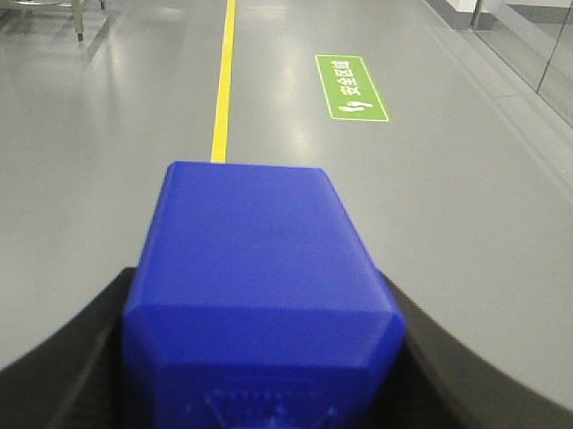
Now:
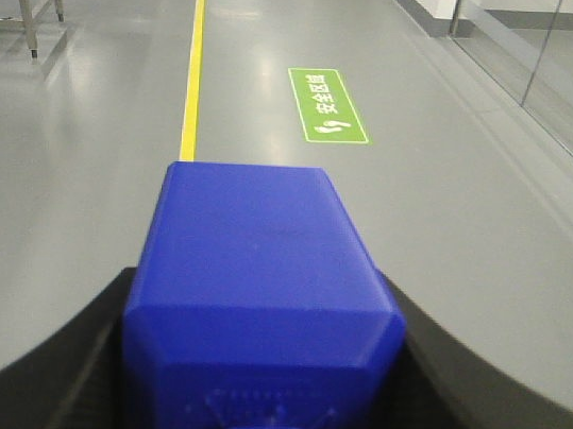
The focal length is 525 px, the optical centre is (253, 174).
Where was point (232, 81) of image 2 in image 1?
[262, 65]
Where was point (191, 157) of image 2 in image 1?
[224, 130]
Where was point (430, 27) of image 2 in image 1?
[452, 19]
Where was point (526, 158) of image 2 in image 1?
[538, 140]
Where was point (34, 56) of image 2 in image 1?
[80, 40]
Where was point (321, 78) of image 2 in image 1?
[346, 63]
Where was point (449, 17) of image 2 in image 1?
[471, 10]
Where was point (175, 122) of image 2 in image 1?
[210, 100]
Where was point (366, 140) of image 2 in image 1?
[387, 119]
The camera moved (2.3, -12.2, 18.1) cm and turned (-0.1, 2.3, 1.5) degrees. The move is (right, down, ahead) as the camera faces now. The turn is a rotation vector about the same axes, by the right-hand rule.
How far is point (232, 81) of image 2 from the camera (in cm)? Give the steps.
In image 1: (262, 65)
Lens distortion: small
With the camera's turn undone = (262, 65) rotated by (0.1, -2.3, -1.5) degrees = (238, 64)
Shift in y = 64 - 81 = -17 px
Pixels from centre = 64 - 174 = -110 px
Depth = (focal length * move down - pixels from centre * move ahead) / shift = (525 * (-12.2) - (-110) * 18.1) / (-17) = (-6405 - (-1991)) / (-17) = -4414 / (-17) = 259.6 cm
